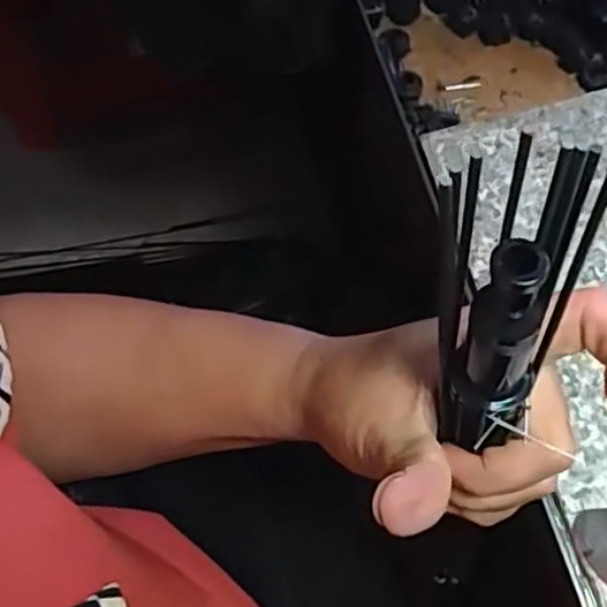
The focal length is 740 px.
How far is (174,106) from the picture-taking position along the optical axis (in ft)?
4.499

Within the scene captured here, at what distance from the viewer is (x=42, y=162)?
148.5cm

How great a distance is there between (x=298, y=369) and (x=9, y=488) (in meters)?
0.114

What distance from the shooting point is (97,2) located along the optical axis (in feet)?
4.086

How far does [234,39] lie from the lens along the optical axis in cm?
124.3

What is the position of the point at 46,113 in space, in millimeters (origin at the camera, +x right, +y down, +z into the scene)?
(-479, -358, 1425)

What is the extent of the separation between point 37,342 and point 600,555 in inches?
9.81

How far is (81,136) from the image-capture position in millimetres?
1447

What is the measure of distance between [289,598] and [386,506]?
36.0 cm

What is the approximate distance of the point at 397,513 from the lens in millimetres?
186

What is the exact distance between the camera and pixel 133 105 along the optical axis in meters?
1.389

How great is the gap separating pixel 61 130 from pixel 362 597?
3.872 feet

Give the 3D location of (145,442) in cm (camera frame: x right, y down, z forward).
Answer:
(-6.8, 6.0, 33.3)

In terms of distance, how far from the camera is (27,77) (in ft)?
4.526

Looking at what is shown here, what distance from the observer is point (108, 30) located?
1288 millimetres

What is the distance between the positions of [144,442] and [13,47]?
1212 millimetres

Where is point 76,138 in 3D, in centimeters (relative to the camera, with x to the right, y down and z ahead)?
(-43.1, -31.7, 145.2)
